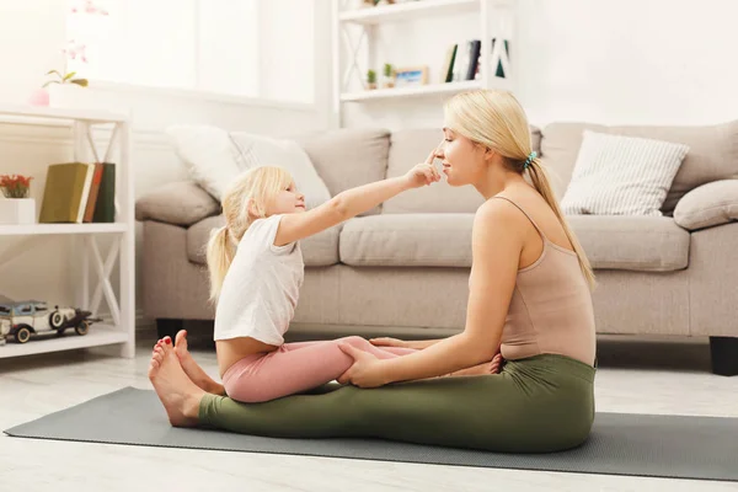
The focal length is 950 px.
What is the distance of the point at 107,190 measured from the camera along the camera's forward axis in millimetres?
3414

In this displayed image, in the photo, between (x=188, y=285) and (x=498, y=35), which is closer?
(x=188, y=285)

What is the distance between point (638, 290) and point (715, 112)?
5.00 feet

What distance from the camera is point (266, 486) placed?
66.3 inches

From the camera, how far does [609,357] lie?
338 centimetres

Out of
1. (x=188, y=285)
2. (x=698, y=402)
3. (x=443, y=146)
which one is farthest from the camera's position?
(x=188, y=285)

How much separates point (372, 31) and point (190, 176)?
1779mm

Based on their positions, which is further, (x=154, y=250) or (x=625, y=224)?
(x=154, y=250)

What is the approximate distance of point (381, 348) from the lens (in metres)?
2.13

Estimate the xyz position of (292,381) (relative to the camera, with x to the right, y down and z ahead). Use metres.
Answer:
(-0.17, 0.29, 2.05)

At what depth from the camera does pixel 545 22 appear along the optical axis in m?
4.57

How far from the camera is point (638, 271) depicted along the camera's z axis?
3006mm

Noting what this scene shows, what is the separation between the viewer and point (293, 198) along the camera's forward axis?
2207mm

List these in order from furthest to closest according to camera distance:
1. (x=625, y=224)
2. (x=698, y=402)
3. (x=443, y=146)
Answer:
1. (x=625, y=224)
2. (x=698, y=402)
3. (x=443, y=146)

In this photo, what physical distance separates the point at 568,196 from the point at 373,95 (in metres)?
1.66

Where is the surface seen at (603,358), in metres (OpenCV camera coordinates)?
(0.82, 0.40, 3.36)

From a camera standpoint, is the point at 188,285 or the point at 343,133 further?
the point at 343,133

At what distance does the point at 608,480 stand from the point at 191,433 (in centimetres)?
92

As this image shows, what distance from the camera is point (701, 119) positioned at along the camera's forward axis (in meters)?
4.19

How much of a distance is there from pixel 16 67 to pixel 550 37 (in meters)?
2.42

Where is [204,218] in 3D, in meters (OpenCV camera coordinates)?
(-0.62, -0.10, 3.60)

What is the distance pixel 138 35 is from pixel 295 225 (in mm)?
2716

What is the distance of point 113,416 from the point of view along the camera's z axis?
2.31 metres
